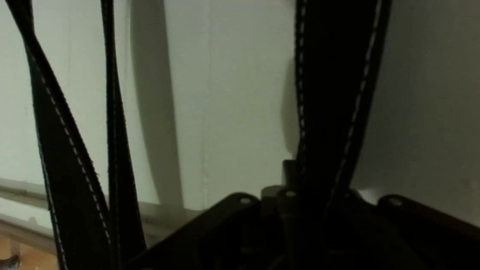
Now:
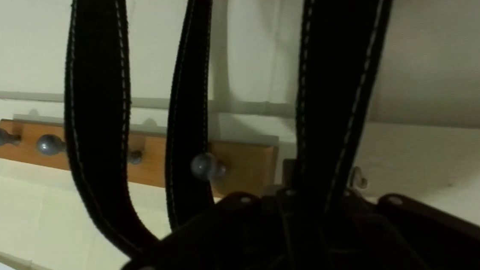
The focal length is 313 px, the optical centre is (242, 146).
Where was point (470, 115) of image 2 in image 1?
hidden
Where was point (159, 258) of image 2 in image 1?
on the gripper
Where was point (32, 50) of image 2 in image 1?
out of view
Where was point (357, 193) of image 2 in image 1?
on the gripper
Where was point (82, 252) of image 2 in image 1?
out of view
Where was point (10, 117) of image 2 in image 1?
out of view
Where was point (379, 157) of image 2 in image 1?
out of view
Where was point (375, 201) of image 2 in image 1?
on the gripper
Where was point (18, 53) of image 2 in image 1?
out of view
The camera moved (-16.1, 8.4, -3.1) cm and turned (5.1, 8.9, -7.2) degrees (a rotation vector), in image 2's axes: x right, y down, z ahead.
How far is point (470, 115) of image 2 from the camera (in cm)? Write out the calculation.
Match in image 1: hidden, so can't triangulate
Estimated depth ≈ 21.0 cm
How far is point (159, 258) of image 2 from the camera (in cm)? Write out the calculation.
Match in image 1: it moves with the camera, so can't triangulate
Estimated depth ≈ 8.9 cm
